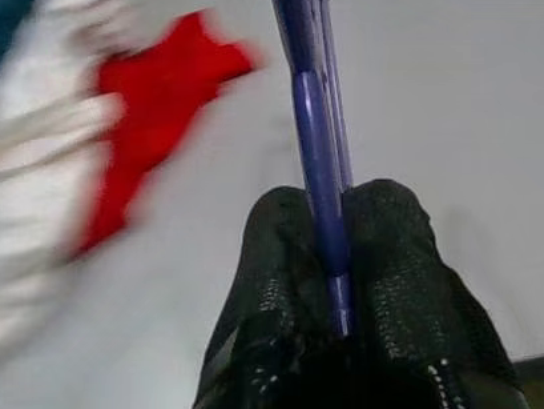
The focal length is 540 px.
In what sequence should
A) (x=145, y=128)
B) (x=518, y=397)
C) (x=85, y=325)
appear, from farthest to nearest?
(x=145, y=128), (x=85, y=325), (x=518, y=397)

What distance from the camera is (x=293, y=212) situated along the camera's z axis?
0.273ft

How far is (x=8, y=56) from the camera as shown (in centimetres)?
40.4

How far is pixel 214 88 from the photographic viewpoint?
462 mm

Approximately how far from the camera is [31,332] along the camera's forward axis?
0.907ft

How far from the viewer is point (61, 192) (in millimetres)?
323

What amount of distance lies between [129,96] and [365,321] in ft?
1.294

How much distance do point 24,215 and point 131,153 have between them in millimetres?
93

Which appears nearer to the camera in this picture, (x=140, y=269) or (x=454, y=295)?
(x=454, y=295)

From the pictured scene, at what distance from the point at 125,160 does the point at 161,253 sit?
0.089 m

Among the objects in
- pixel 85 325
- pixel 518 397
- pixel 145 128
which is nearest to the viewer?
pixel 518 397

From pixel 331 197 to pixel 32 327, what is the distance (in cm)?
24.5

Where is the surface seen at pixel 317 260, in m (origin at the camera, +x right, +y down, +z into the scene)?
(0.006, 0.008, 0.076)

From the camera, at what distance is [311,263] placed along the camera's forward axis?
0.074 m

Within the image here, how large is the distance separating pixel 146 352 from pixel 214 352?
20.6 cm

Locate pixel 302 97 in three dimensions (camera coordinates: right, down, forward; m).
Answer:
(0.005, -0.016, 0.082)

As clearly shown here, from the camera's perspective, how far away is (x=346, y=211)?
3.31 inches

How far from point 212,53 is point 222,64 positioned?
0.077ft

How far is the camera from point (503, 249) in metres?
0.263

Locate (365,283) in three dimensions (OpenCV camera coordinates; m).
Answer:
(0.012, 0.010, 0.068)

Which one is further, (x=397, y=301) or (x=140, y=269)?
(x=140, y=269)

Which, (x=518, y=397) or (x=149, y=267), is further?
(x=149, y=267)

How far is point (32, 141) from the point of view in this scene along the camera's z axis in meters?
0.346
